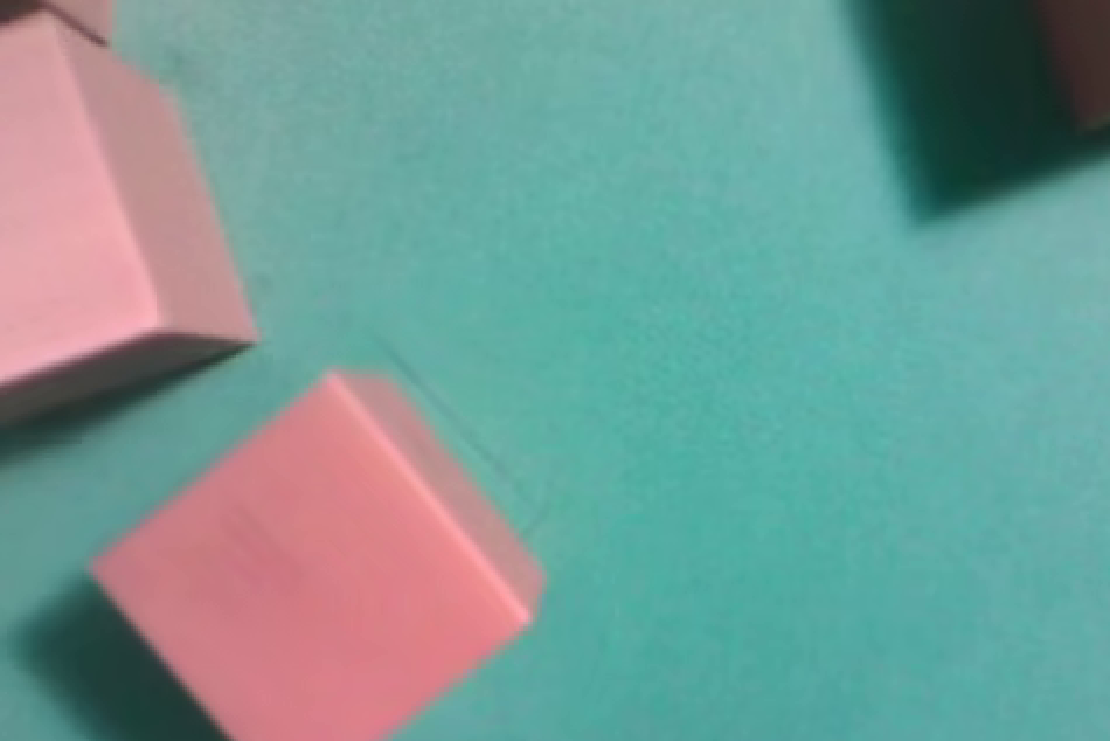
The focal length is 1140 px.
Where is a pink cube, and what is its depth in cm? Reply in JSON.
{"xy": [333, 576], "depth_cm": 10.9}
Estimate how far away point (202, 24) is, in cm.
13.3
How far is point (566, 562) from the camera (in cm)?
14.0
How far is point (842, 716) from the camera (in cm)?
14.2
